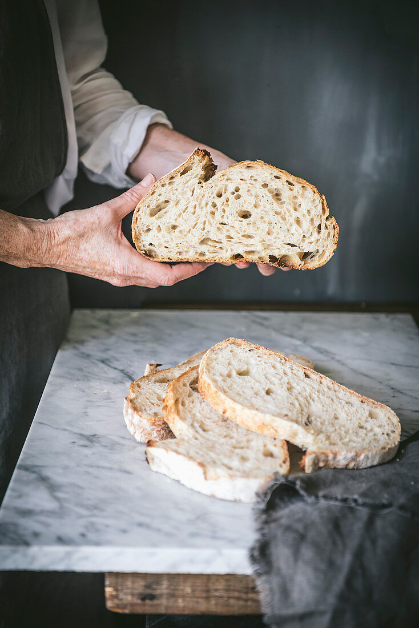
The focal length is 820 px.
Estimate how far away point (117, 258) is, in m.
0.876
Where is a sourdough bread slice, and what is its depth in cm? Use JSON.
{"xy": [233, 217], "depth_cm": 86.0}
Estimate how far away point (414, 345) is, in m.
1.042
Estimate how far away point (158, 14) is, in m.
1.085
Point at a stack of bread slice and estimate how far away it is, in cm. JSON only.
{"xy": [252, 421], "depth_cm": 75.6}
